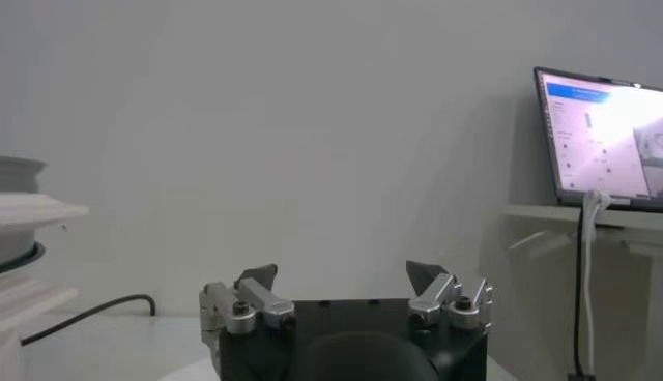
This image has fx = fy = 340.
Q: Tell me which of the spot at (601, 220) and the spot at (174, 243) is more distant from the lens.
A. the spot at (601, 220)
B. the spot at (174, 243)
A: B
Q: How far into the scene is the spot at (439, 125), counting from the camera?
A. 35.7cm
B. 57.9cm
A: B
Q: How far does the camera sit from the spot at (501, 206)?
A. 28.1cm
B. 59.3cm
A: B
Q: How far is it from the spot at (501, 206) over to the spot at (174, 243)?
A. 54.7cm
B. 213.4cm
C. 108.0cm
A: A
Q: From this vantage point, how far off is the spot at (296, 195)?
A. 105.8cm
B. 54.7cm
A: B
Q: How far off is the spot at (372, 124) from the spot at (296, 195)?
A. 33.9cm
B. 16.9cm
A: B
